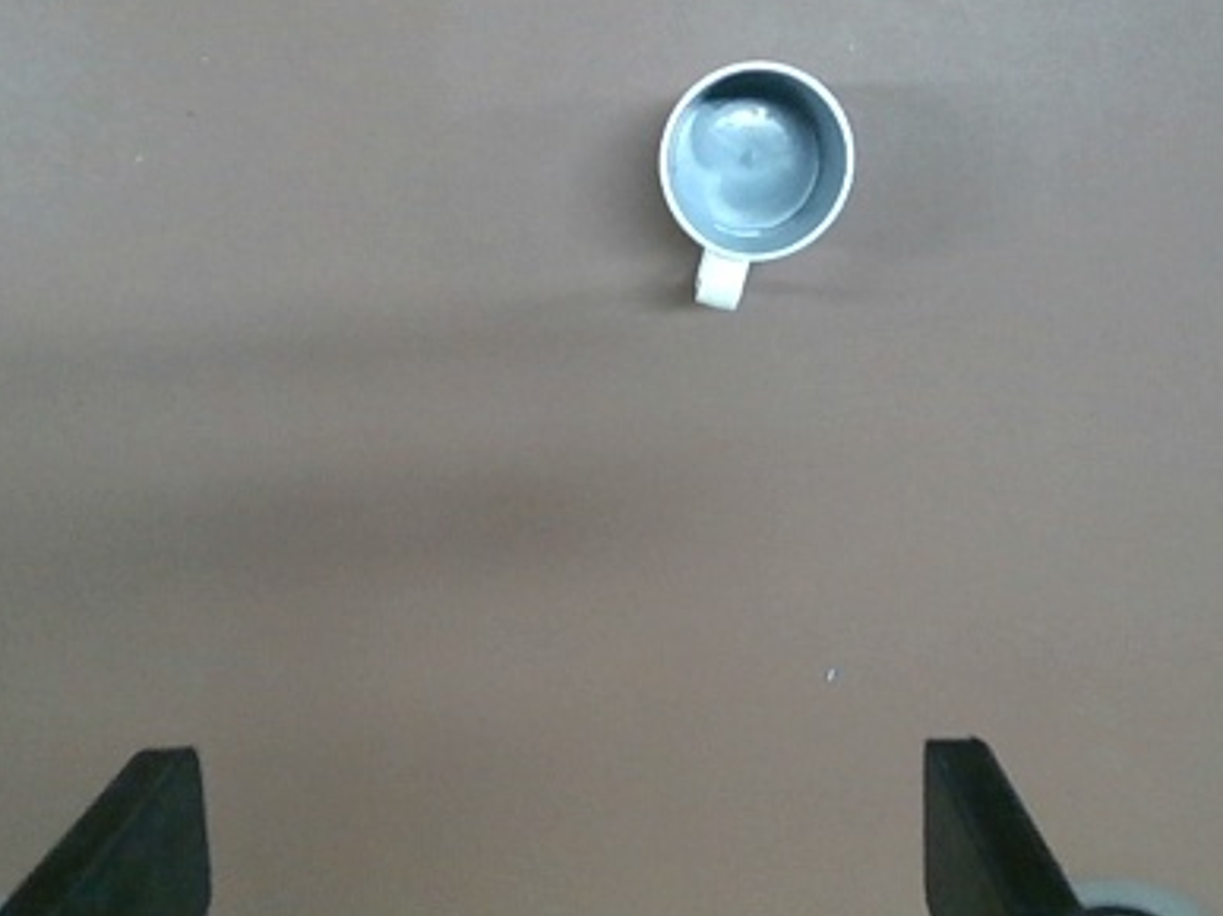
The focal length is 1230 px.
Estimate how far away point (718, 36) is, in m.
0.605
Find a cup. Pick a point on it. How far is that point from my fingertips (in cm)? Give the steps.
Where the fingertips would meet: at (568, 762), depth ~ 16.4 cm
Cup: at (753, 159), depth ~ 60.8 cm
Forward = object depth - fingertip depth = 60.8 - 16.4 = 44.4 cm
Right of the fingertips ~ 6.2 cm
Down from the fingertips ~ -13.8 cm
Distance = sqrt(forward**2 + right**2 + down**2) = sqrt(44.4**2 + 6.2**2 + (-13.8)**2) = 46.9 cm
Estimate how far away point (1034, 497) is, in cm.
63.0
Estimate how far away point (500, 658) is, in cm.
65.8
